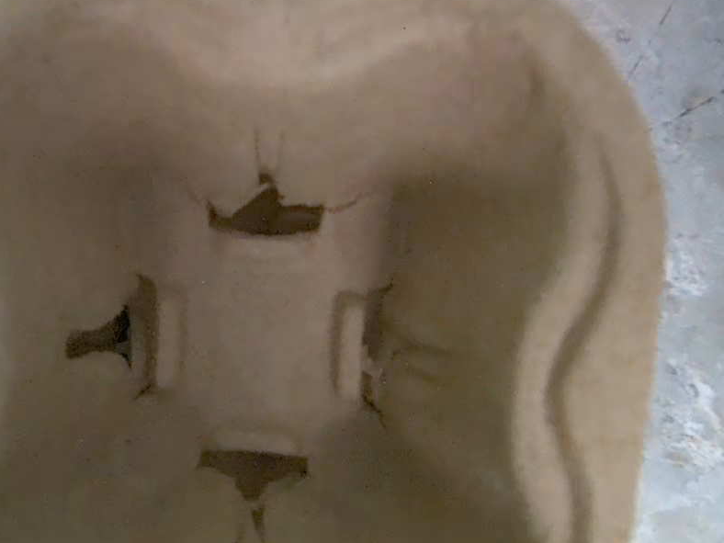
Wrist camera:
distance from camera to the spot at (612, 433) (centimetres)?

8.8 centimetres

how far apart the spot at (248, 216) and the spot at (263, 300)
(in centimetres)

1.6 centimetres

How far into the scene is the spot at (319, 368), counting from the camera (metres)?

0.123 metres

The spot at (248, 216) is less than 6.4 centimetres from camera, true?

no

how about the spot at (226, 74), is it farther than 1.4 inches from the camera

yes

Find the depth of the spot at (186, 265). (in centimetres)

11.9 centimetres

